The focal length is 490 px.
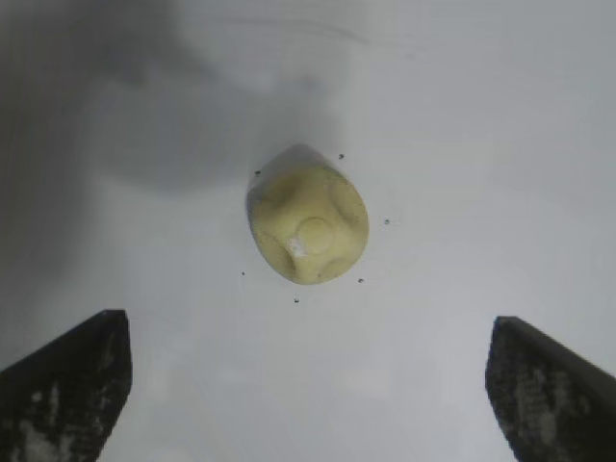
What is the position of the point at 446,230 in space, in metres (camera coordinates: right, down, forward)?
(0.072, 0.005, 0.264)

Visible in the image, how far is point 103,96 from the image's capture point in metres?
0.268

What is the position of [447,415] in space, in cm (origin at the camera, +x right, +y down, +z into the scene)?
(7.4, 10.6, 27.0)

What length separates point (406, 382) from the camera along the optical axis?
0.270m

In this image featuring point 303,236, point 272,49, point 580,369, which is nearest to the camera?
point 580,369

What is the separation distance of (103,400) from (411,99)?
0.688 ft

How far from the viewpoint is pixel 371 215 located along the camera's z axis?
0.266 metres

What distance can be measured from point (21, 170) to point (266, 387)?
7.05 inches

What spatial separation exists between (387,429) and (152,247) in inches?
6.41

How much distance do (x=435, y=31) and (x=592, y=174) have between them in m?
0.111

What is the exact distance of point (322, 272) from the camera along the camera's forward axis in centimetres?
24.3

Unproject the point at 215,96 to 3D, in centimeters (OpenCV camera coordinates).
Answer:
(-5.1, -6.6, 26.5)

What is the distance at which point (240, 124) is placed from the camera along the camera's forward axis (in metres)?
0.266

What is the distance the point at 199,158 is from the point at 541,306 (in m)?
0.199

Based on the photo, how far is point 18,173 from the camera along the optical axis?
0.894 ft

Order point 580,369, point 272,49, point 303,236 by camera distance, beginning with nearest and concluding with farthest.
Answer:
1. point 580,369
2. point 303,236
3. point 272,49

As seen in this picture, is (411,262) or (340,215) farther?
(411,262)

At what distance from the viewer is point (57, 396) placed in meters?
0.088

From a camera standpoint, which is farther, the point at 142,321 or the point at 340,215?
the point at 142,321

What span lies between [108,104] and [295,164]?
0.348ft

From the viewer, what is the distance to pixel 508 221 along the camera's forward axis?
0.263m

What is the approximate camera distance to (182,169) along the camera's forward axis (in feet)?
0.881
